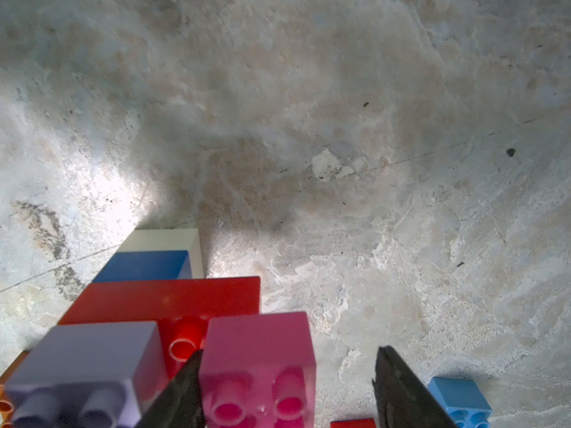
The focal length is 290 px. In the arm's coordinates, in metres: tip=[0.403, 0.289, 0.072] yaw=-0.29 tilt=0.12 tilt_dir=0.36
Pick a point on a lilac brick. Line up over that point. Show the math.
Lilac brick: at (87, 358)
Going straight down, the gripper lands at: (289, 363)
Offset right in the image: about -0.058 m
Offset up in the image: about 0.011 m
Image right, in the arm's axes = (cos(yaw), sin(yaw)) = (cos(-0.29), sin(-0.29)) = (0.958, -0.286)
Image up, in the arm's axes = (-sin(yaw), cos(yaw)) = (0.286, 0.958)
Move = offset right * image right + offset up * image up = -0.058 * (0.958, -0.286) + 0.011 * (0.286, 0.958) = (-0.052, 0.027) m
New position = tip + move = (0.403, 0.289) + (-0.052, 0.027) = (0.351, 0.316) m
Distance to move = sqrt((-0.052)^2 + 0.027^2) = 0.059 m
Lined up to begin with (within 0.02 m)? 0.059 >= 0.02, so no
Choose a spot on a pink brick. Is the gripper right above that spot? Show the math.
Pink brick: at (257, 363)
Going straight down, the gripper lands at: (289, 363)
Offset right in the image: about -0.009 m
Offset up in the image: about 0.014 m
Image right, in the arm's axes = (cos(yaw), sin(yaw)) = (cos(-0.29), sin(-0.29)) = (0.958, -0.286)
Image up, in the arm's axes = (-sin(yaw), cos(yaw)) = (0.286, 0.958)
Move = offset right * image right + offset up * image up = -0.009 * (0.958, -0.286) + 0.014 * (0.286, 0.958) = (-0.005, 0.016) m
New position = tip + move = (0.403, 0.289) + (-0.005, 0.016) = (0.398, 0.305) m
Distance to move = sqrt((-0.005)^2 + 0.016^2) = 0.017 m
Lined up (within 0.02 m)? 0.017 < 0.02, so yes
